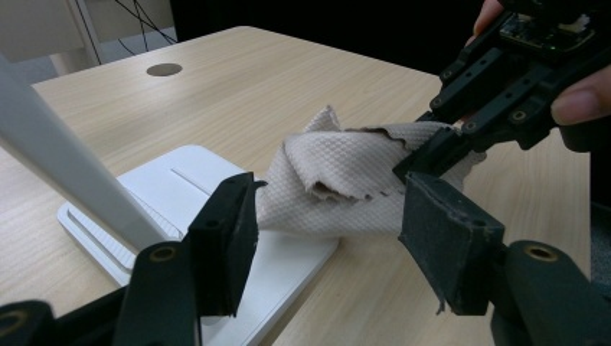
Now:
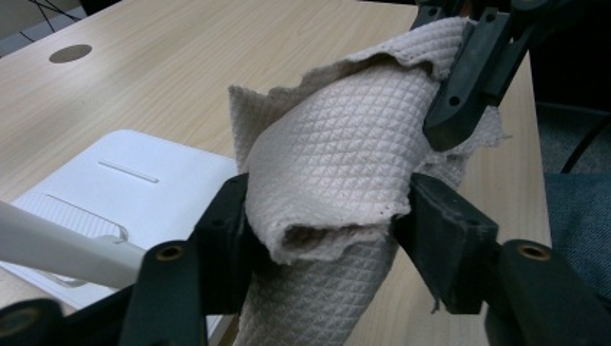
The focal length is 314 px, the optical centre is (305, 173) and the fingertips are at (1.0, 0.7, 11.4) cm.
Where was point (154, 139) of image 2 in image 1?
[220, 159]
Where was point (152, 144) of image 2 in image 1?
[218, 164]
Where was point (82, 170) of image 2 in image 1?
[156, 174]
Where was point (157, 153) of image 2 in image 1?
[221, 172]
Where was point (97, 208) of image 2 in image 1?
[163, 210]
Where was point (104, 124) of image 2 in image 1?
[179, 137]
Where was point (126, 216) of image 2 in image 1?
[184, 222]
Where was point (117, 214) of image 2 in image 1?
[178, 218]
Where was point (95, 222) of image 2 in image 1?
[160, 222]
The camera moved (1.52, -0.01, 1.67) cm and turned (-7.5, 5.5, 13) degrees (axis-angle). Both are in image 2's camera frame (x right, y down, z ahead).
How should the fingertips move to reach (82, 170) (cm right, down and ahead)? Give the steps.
In image 1: (156, 174)
Lens distortion: small
Without the rotation = (156, 174) rotated by (7.5, -5.5, -13) degrees = (117, 171)
Parallax in x = 117 − 82 = 35 px
Pixels from centre = 117 − 305 = -188 px
Depth = (focal length × move right − pixels from centre × move ahead) ÷ parallax = (314 × 1.52 − (-188) × 1.67) ÷ 35 = (477.28 − (-313.96)) ÷ 35 = 791.24 ÷ 35 = 22.6 cm
Right of the camera ≈ -16.2 cm
Down from the camera ≈ -0.2 cm
Offset = (right, down, depth) − fingertips = (-16.2, -0.2, 22.6) − (1.0, 0.7, 11.4) = (-17.2, -0.9, 11.2) cm
Between the fingers? no
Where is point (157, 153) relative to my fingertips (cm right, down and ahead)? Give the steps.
In image 1: (221, 172)
Lens distortion: small
Without the rotation = (221, 172) rotated by (7.5, -5.5, -13) degrees = (185, 154)
Parallax in x = 185 − 157 = 28 px
Pixels from centre = 185 − 305 = -120 px
Depth = (focal length × move right − pixels from centre × move ahead) ÷ parallax = (314 × 1.52 − (-120) × 1.67) ÷ 28 = (477.28 − (-200.4)) ÷ 28 = 677.68 ÷ 28 = 24.2 cm
Right of the camera = (x − centre x) × depth ÷ focal length = (157 − 305) × 24.2 ÷ 314 = -11.4 cm
Down from the camera = (y − centre y) × depth ÷ focal length = (153 − 173) × 24.2 ÷ 314 = -1.5 cm
Offset = (right, down, depth) − fingertips = (-11.4, -1.5, 24.2) − (1.0, 0.7, 11.4) = (-12.4, -2.2, 12.8) cm
Between the fingers? no
